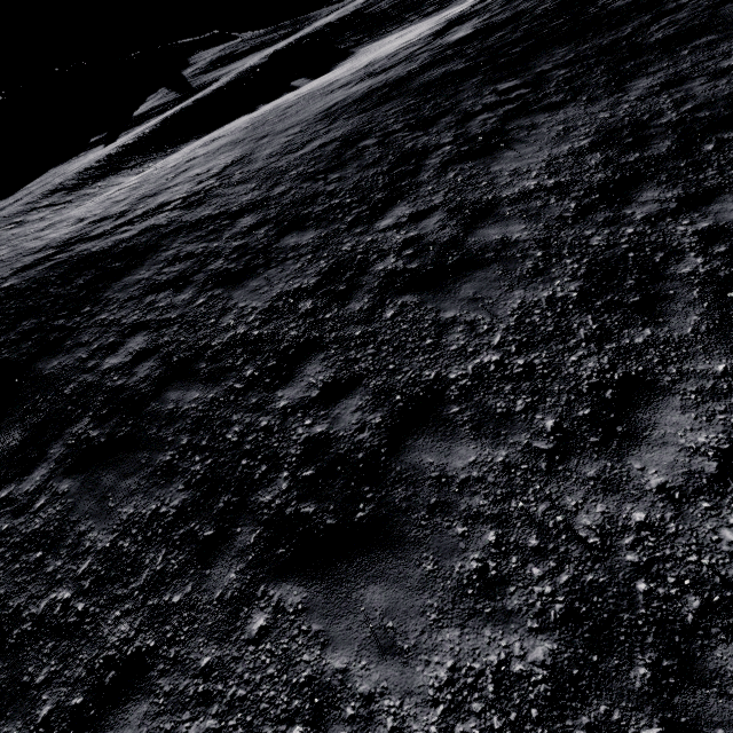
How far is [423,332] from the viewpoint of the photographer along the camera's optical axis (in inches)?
203

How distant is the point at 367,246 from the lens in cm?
691

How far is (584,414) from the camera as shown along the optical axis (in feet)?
12.5

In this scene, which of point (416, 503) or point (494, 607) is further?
point (416, 503)

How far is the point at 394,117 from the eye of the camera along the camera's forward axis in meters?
10.7

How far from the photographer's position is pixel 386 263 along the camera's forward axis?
252 inches

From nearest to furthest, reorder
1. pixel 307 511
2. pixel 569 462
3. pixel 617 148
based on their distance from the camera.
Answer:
pixel 569 462 → pixel 307 511 → pixel 617 148

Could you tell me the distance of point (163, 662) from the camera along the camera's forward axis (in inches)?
141

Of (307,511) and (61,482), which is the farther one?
(61,482)

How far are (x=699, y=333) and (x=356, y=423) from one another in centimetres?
395

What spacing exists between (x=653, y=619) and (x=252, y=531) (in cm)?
368

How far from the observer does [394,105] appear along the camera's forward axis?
37.0ft

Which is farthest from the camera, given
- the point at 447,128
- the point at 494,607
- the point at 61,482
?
the point at 447,128

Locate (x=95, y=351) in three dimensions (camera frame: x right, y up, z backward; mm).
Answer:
(-5427, 310, -7344)

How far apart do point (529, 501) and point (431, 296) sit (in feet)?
10.5

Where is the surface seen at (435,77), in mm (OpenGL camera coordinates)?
(2230, 9308, -11797)

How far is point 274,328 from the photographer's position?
6.15 metres

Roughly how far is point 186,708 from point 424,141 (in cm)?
1087

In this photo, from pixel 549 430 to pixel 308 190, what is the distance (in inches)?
325

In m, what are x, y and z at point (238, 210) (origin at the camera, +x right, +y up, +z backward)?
(-3.42, 4.19, -9.82)

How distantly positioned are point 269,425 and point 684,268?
5664 millimetres

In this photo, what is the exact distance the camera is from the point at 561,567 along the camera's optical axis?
3.09m

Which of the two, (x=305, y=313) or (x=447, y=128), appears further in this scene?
(x=447, y=128)
